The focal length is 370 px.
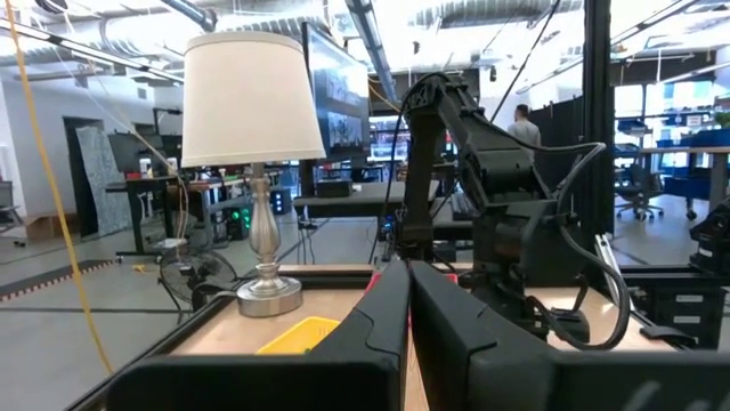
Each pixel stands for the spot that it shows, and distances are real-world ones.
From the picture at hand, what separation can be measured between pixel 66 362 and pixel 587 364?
9.537 feet

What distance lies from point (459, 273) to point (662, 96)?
5.837 m

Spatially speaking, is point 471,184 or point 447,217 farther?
point 447,217

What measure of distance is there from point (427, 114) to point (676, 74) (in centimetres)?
617.8

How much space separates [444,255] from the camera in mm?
1074

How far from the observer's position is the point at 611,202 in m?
0.719

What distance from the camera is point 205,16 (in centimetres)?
405.2

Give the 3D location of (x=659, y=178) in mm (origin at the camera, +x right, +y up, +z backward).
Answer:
(3722, 389, -4660)

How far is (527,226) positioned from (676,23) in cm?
621.8

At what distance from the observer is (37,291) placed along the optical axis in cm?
338.1

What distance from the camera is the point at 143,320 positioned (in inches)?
104.86

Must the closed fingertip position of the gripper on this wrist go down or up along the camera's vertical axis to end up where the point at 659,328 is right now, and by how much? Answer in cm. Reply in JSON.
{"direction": "down", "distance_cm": 16.2}

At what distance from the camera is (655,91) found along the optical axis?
16.238 feet

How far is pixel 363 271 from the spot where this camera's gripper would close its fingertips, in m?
0.770

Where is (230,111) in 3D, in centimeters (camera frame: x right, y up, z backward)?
(-21.7, 15.5, -58.4)

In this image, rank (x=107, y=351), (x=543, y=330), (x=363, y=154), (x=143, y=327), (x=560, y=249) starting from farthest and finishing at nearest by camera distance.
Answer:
(x=143, y=327)
(x=107, y=351)
(x=363, y=154)
(x=543, y=330)
(x=560, y=249)

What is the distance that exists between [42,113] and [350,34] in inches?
157.88

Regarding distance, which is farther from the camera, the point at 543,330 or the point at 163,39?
the point at 163,39

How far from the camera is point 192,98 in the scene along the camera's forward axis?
0.600m

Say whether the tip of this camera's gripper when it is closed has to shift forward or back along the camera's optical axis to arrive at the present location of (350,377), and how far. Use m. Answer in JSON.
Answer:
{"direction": "back", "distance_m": 0.074}

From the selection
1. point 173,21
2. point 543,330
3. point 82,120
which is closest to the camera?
point 543,330

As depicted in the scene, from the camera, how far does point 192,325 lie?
2.068 feet

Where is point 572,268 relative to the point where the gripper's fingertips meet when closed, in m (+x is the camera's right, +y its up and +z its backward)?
(0.181, -0.037, -0.235)

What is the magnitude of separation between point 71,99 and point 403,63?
14.708ft

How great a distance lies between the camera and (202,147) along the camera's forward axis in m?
0.586

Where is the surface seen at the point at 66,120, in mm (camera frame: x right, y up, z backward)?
(-3849, 1133, -4668)
